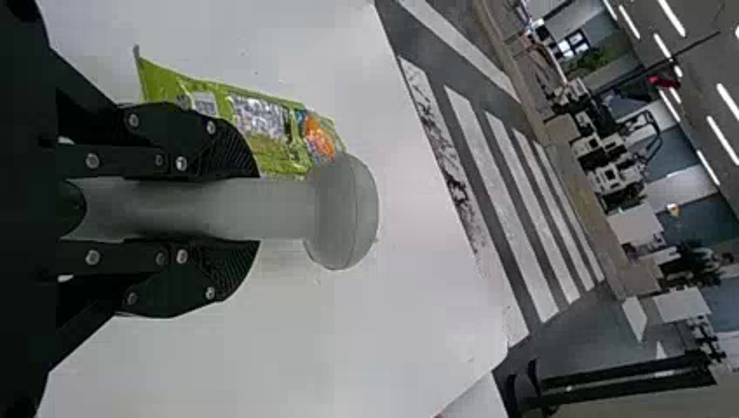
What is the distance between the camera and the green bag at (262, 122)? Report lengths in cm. It's about 34 centimeters away.
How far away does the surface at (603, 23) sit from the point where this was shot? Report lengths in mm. Depth: 12070 millimeters.
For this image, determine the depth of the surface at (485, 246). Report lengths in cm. That's 269 centimeters.
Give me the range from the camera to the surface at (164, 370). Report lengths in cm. Roughly 25 centimeters.
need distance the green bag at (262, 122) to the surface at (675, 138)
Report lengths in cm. About 1431 centimeters, straight-line.
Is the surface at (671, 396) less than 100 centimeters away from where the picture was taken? No.
